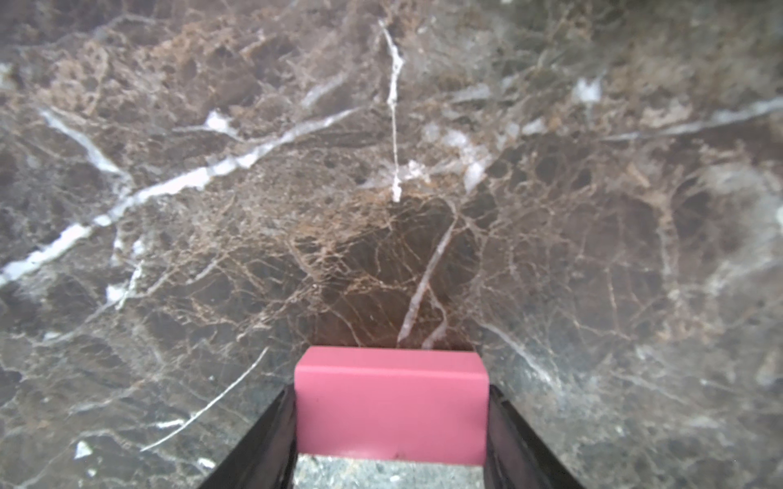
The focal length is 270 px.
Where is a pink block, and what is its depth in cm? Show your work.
Location: (384, 403)
Opposite edges: (296, 401), (487, 409)
Apparent size = sqrt((487 - 296)^2 + (409 - 401)^2) = 191 px
Real size ≈ 6.0 cm
Depth = focal length * real size / apparent size = 270 * 6.0 / 191 = 8.5 cm
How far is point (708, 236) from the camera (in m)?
0.092
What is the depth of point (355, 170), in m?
0.095
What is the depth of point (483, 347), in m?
0.098
